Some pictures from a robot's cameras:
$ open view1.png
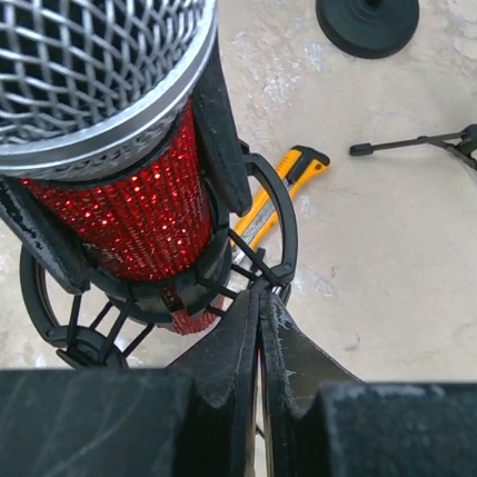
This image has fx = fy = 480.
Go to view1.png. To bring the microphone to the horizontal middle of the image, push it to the right.
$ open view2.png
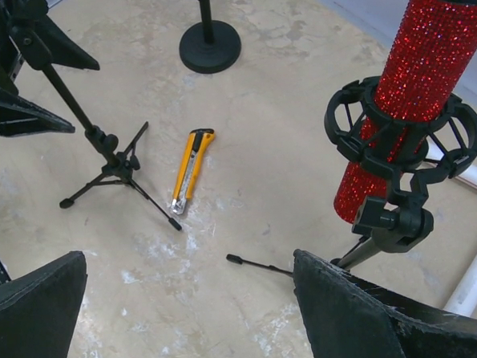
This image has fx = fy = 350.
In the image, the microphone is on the right.
